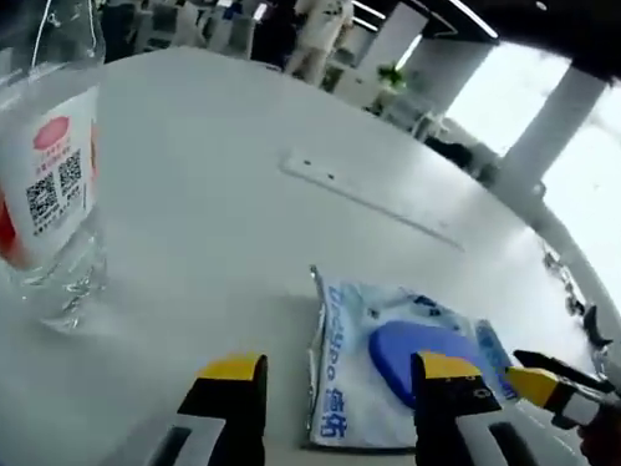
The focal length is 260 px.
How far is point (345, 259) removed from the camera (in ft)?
0.75

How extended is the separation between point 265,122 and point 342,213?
7.90 inches

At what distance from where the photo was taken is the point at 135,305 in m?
0.12

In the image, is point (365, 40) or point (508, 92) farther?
point (365, 40)

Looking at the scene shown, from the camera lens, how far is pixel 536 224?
1811 mm

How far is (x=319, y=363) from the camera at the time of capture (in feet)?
0.44

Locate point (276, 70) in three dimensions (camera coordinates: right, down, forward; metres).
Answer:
(-0.307, -1.363, 1.911)

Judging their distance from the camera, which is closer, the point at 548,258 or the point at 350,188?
the point at 350,188

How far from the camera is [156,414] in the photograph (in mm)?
87

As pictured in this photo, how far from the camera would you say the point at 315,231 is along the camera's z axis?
23.7 centimetres

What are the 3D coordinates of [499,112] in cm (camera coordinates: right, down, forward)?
(246.1, -165.0, 258.1)

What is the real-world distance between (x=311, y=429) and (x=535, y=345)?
39.7 centimetres

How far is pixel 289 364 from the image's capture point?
5.46 inches

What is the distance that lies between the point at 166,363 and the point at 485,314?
336 mm

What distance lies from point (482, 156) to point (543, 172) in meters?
0.70

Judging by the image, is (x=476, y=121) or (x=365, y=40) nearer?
(x=476, y=121)

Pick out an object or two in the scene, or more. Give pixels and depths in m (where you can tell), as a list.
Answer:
- water bottle [39,175]
- wipes pack [396,369]: 0.147 m
- open white tabletop [219,199]: 0.213 m

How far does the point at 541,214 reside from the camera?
1.77 metres
